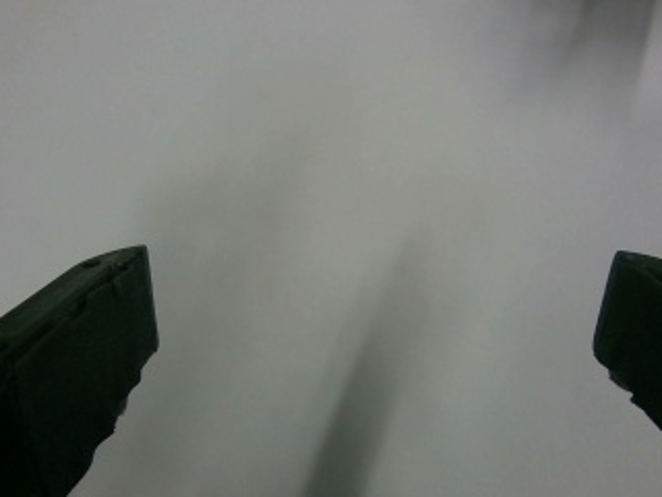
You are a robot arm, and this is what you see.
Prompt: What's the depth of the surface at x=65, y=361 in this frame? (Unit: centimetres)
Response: About 6.5 cm.

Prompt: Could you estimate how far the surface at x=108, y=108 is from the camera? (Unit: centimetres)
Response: It's 21.1 cm away.

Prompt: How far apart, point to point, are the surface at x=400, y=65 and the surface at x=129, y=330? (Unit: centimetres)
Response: I'd say 20.0 cm.

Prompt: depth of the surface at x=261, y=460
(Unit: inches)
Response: It's roughly 6.4 in from the lens.

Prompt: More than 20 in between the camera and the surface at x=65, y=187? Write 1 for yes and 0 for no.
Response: 0

